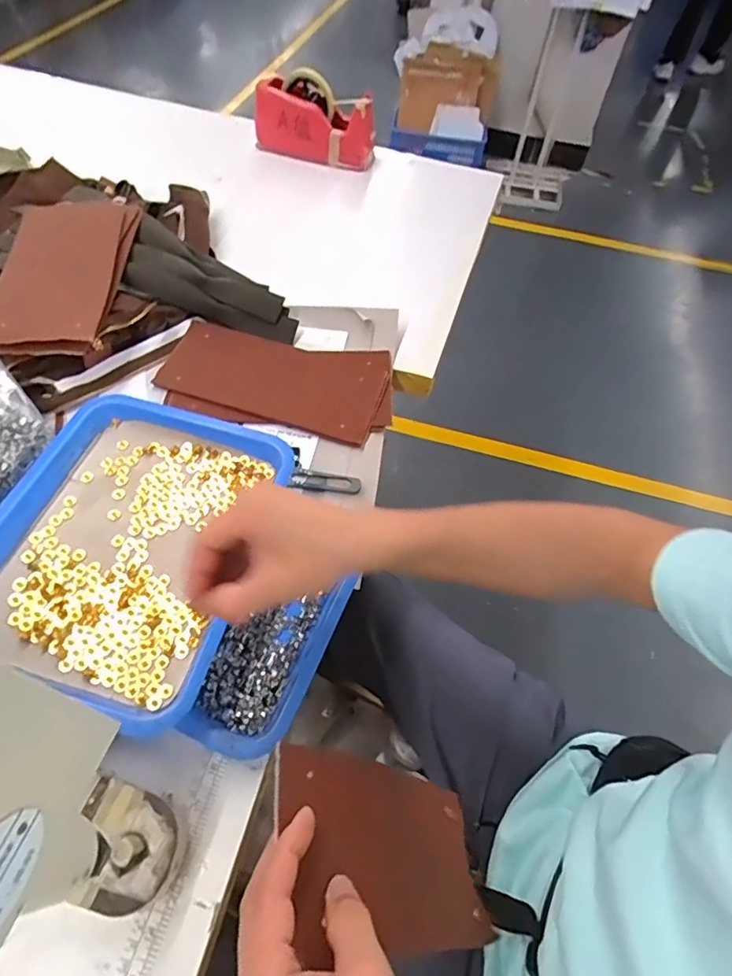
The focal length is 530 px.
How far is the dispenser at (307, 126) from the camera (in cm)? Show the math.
Endpoints: (254, 119), (374, 119)
Actual size ≈ 20.4 cm
Apparent size = 374 - 254 = 120 px
Depth = focal length × actual size / apparent size = 530 × 20.4 / 120 = 90.1 cm
